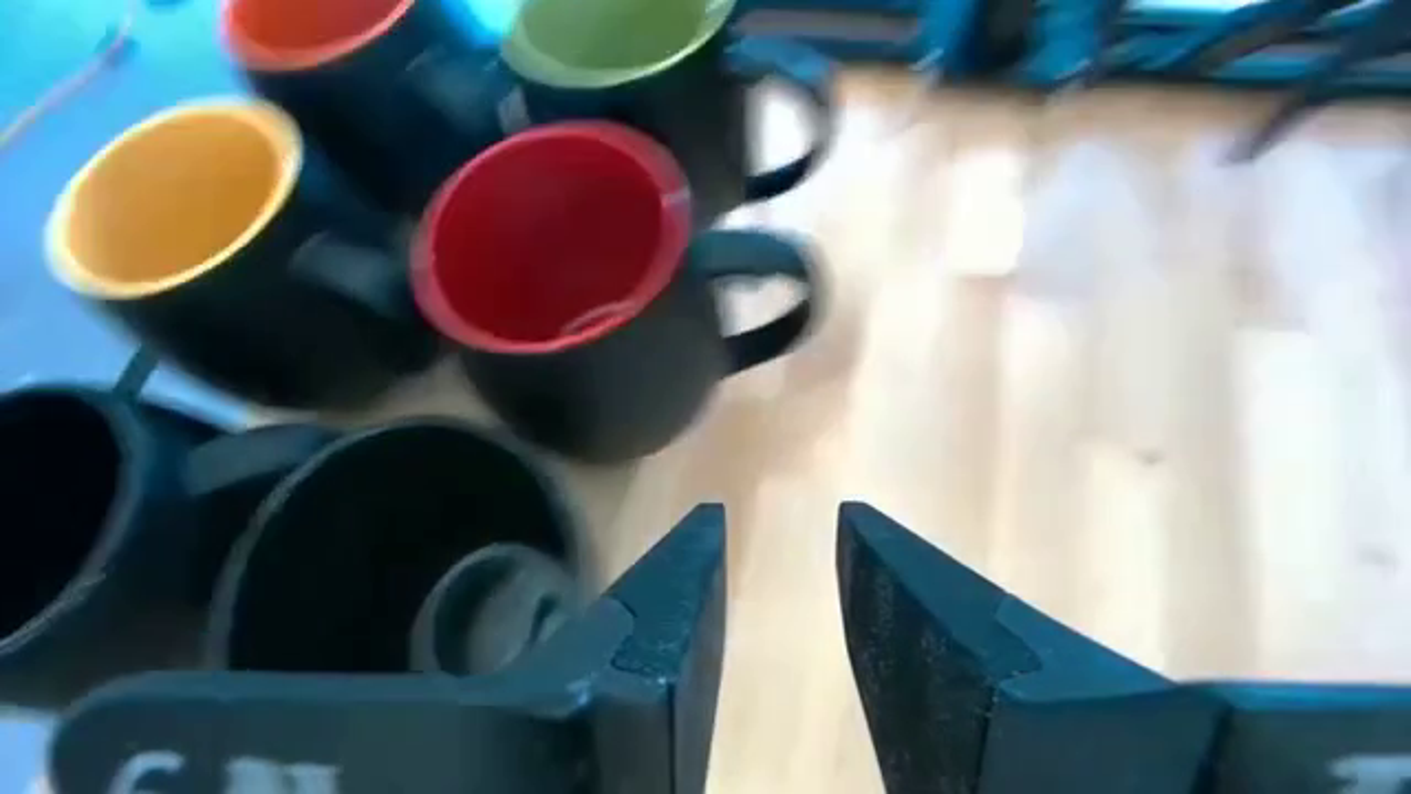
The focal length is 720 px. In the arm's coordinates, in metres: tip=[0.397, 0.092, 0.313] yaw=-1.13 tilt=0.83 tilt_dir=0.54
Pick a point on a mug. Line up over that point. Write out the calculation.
Mug: pixel (212, 263)
Going straight down, the gripper lands at: (797, 700)
Offset right in the picture ≈ -0.172 m
Offset up in the picture ≈ 0.107 m
Picture right, in the arm's axes = (cos(yaw), sin(yaw)) = (cos(-1.13), sin(-1.13)) = (0.427, -0.904)
Picture up, in the arm's axes = (-sin(yaw), cos(yaw)) = (0.904, 0.427)
Move = offset right × picture right + offset up × picture up = -0.172 × (0.427, -0.904) + 0.107 × (0.904, 0.427) = (0.023, 0.201) m
Goal = tip + move = (0.397, 0.092) + (0.023, 0.201) = (0.420, 0.293) m
Length of the move = √(0.023² + 0.201²) = 0.202 m
Lined up already (within 0.02 m)? 0.202 ≥ 0.02, so no
